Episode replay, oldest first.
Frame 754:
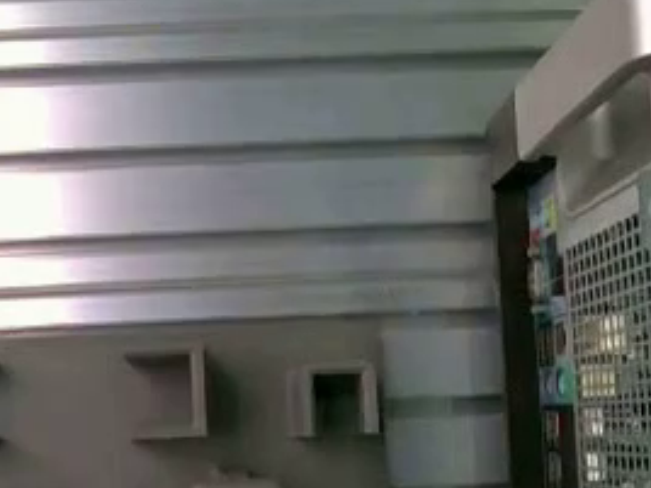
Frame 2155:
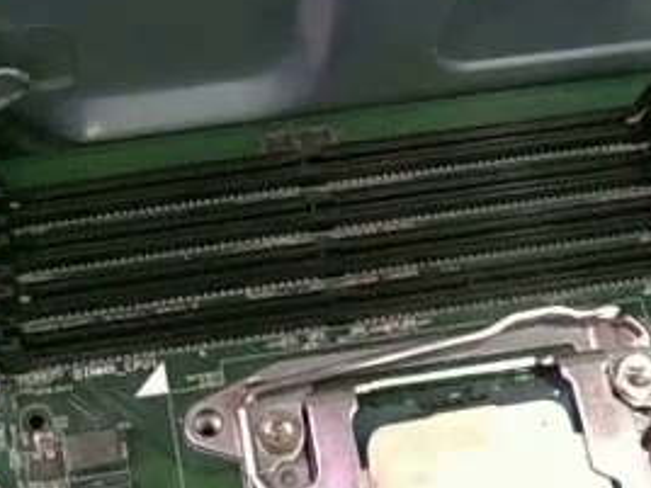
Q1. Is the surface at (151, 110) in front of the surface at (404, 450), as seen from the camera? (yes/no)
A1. No.

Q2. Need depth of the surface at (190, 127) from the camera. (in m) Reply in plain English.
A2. It's 0.206 meters away.

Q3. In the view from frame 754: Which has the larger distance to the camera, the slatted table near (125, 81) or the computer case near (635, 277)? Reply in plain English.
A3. Looks like the slatted table.

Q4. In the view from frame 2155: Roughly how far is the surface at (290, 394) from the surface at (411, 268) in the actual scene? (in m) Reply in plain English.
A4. Somewhere around 0.036 meters.

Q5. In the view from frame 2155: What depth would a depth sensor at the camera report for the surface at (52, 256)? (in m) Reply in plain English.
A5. Roughly 0.185 meters.

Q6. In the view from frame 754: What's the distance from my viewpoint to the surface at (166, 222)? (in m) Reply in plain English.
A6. Approximately 0.439 meters.

